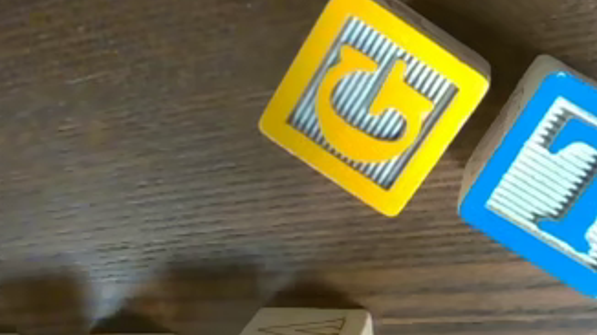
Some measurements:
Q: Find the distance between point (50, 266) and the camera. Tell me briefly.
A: 17.2 centimeters, roughly.
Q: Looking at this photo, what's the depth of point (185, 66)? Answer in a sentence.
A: The camera is 14.4 centimeters from point (185, 66).
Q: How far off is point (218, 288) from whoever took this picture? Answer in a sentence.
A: It's roughly 15.8 centimeters from the lens.
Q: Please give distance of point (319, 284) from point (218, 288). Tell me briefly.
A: Estimated: 2.8 centimeters.
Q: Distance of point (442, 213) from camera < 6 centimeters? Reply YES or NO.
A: NO.
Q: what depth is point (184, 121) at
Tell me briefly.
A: Estimated at 14.8 centimeters.
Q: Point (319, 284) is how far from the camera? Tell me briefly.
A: Roughly 14.8 centimeters.
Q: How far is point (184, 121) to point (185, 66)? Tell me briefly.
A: About 1.3 centimeters apart.
